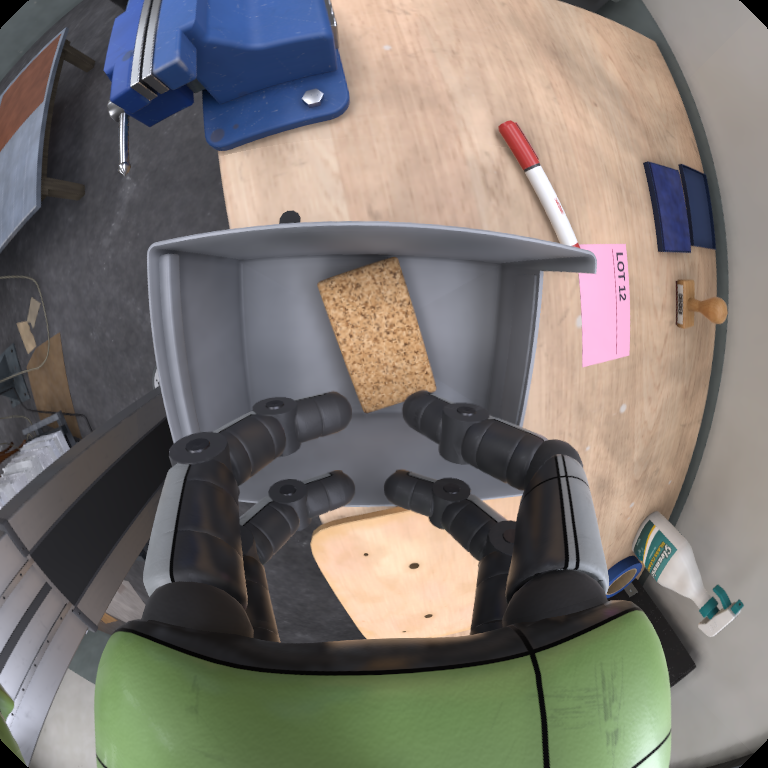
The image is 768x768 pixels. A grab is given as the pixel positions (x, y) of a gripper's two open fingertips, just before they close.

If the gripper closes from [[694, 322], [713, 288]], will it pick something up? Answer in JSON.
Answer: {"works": true}

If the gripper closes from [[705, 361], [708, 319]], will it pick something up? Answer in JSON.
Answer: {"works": false, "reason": "finger_hits_object"}

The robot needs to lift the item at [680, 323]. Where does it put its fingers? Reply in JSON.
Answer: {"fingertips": [[704, 327], [707, 289]]}

